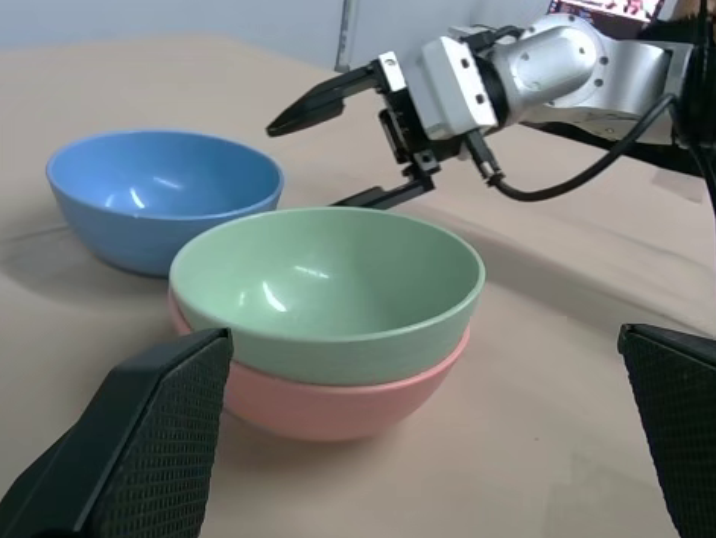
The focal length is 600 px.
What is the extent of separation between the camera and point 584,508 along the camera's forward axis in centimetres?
25.5

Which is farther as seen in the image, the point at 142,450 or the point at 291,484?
the point at 291,484

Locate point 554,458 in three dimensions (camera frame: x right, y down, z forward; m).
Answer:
(0.093, 0.090, 0.278)

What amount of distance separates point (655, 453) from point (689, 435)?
0.040 feet

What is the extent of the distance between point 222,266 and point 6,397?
0.110 metres

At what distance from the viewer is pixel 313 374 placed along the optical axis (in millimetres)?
213

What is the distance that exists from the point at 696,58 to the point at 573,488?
255 mm

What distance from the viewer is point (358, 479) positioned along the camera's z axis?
248 mm

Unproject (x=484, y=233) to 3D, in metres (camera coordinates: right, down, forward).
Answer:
(0.100, -0.028, 0.478)

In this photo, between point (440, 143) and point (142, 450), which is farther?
point (440, 143)

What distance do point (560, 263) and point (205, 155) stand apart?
0.891 ft

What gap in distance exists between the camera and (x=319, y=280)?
12.65 inches

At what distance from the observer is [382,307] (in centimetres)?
31.3

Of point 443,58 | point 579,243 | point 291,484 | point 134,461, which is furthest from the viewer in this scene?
point 579,243

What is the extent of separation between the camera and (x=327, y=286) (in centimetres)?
32.1

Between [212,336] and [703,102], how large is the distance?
1.158ft

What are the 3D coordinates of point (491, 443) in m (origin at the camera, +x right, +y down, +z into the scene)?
(0.063, 0.083, 0.280)

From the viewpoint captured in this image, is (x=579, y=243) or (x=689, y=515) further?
(x=579, y=243)

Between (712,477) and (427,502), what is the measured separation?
0.611ft

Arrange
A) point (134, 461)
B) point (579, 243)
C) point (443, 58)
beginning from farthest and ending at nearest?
point (579, 243), point (443, 58), point (134, 461)

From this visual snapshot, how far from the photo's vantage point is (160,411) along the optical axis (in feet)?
0.235

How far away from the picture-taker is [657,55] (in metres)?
0.356

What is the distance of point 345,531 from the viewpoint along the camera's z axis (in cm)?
22.5
